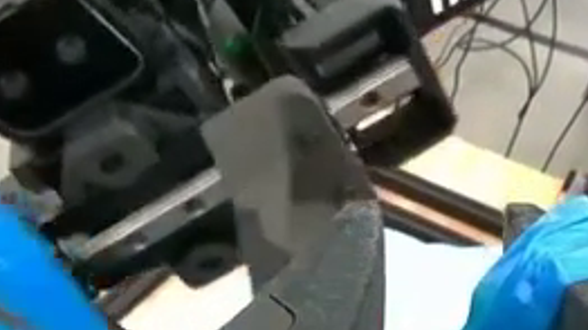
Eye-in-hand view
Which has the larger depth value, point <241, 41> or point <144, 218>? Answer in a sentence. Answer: Point <241, 41> lies farther out.
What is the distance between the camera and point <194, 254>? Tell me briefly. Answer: Roughly 234 millimetres.
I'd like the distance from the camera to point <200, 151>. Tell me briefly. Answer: 223 millimetres or so.
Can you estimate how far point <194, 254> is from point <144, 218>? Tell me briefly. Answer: 21 millimetres or so.
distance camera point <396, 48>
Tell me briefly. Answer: Around 216 millimetres.
